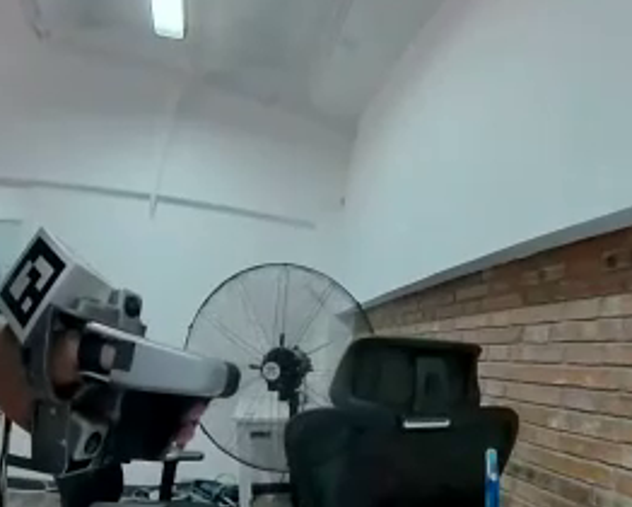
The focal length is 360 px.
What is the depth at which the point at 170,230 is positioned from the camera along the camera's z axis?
10.257 ft

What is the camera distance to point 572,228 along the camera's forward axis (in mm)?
712

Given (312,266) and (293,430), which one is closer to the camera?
(293,430)

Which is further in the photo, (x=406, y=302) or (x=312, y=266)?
(x=312, y=266)

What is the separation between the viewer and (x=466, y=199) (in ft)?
4.068

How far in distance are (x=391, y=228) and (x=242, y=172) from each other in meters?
1.781

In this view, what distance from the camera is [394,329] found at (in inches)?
82.23

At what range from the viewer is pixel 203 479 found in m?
2.643

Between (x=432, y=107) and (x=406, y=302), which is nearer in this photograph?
(x=432, y=107)

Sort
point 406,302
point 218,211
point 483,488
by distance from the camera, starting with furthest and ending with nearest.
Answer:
point 218,211 > point 406,302 > point 483,488

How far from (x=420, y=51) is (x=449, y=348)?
7.164 ft

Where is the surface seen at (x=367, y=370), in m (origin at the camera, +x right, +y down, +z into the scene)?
(0.096, 0.238, 0.739)

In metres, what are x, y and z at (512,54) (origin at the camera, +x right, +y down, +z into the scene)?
(0.611, -0.747, 1.148)

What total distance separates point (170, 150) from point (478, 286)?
2869 millimetres

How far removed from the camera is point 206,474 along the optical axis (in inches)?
104.40

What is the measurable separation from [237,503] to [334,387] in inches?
88.86

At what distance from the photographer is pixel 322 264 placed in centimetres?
326.3

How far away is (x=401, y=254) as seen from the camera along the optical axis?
1.761 m

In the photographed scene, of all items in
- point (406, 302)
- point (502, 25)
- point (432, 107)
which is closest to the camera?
point (502, 25)

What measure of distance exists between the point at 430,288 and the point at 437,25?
5.292ft

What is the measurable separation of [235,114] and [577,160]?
3.185m

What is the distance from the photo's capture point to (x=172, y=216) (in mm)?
3161

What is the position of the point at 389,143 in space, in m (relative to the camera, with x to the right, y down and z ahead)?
(0.431, -0.710, 2.386)
